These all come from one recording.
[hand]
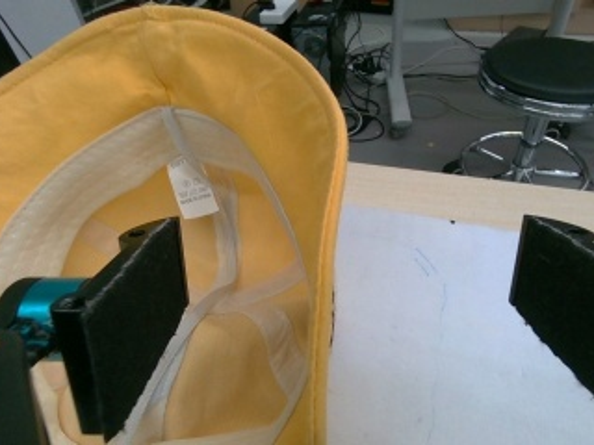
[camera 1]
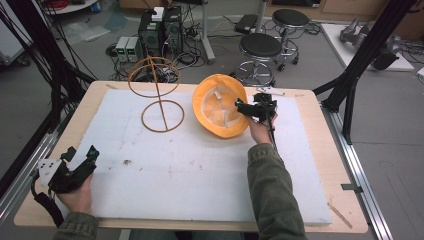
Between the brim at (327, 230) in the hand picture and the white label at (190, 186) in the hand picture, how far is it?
Around 5.0 in.
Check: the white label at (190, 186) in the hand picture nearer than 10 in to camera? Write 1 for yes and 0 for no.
1
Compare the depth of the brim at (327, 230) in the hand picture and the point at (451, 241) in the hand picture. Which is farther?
The point at (451, 241) in the hand picture is the farther one.
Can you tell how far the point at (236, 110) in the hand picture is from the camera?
6.4 in or so.
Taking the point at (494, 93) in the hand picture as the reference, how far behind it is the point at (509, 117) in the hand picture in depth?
The gap is 25.8 in.
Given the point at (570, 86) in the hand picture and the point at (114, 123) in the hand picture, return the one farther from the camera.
The point at (570, 86) in the hand picture is farther.
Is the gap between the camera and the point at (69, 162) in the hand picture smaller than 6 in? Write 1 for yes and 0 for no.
0
